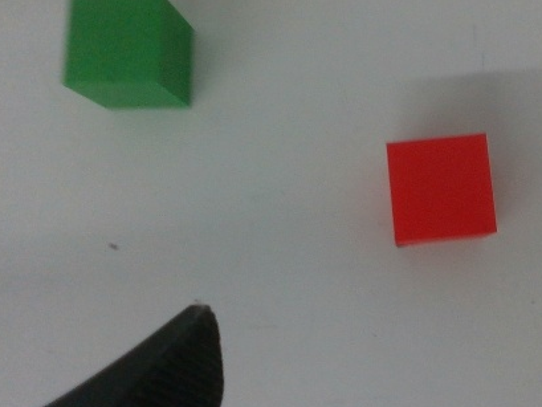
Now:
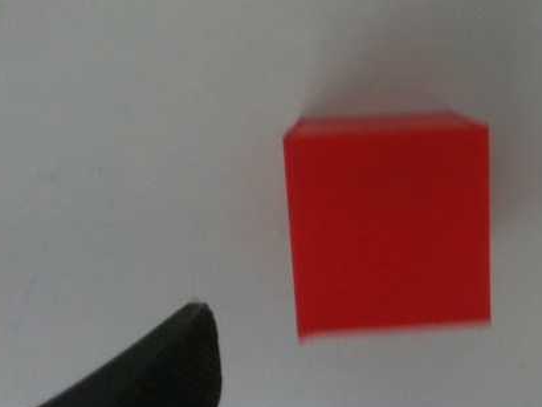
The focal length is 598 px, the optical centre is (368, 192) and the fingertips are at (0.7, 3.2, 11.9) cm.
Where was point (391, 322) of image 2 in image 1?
[443, 235]
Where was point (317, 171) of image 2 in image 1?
[403, 161]
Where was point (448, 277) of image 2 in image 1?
[470, 209]
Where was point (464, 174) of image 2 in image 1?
[475, 157]
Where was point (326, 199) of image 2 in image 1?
[408, 174]
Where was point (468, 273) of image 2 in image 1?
[481, 207]
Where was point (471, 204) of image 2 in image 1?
[480, 172]
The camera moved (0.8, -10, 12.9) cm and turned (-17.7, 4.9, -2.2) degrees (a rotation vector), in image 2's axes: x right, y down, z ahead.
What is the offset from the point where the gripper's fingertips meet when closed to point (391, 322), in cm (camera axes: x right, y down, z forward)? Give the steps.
Same point in image 1: (443, 235)
Lens distortion: small
Without the rotation = (443, 235) rotated by (17.7, -4.9, 2.2) degrees = (394, 50)
Shift in y = 50 − 322 = -272 px
Pixels from centre = 50 − 192 = -142 px
Depth = (focal length × move down − pixels from centre × move ahead) ÷ shift = (598 × (-10) − (-142) × 12.9) ÷ (-272) = (-5980 − (-1831.8)) ÷ (-272) = -4148.2 ÷ (-272) = 15.3 cm
Right of the camera = (x − centre x) × depth ÷ focal length = (391 − 368) × 15.3 ÷ 598 = 0.6 cm
Down from the camera = (y − centre y) × depth ÷ focal length = (322 − 192) × 15.3 ÷ 598 = 3.3 cm
Offset = (right, down, depth) − fingertips = (0.6, 3.3, 15.3) − (0.7, 3.2, 11.9) = (-0.1, 0.1, 3.4) cm
Between the fingers? no
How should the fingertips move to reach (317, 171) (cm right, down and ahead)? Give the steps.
Same point in image 1: (403, 161)
Lens distortion: small
Without the rotation = (403, 161) rotated by (17.7, -4.9, 2.2) degrees = (357, -33)
Shift in y = -33 − 171 = -204 px
Pixels from centre = -33 − 192 = -225 px
Depth = (focal length × move down − pixels from centre × move ahead) ÷ shift = (598 × (-10) − (-225) × 12.9) ÷ (-204) = (-5980 − (-2902.5)) ÷ (-204) = -3077.5 ÷ (-204) = 15.1 cm
Right of the camera = (x − centre x) × depth ÷ focal length = (317 − 368) × 15.1 ÷ 598 = -1.3 cm
Down from the camera = (y − centre y) × depth ÷ focal length = (171 − 192) × 15.1 ÷ 598 = -0.5 cm
Offset = (right, down, depth) − fingertips = (-1.3, -0.5, 15.1) − (0.7, 3.2, 11.9) = (-2.0, -3.7, 3.2) cm
Between the fingers? no
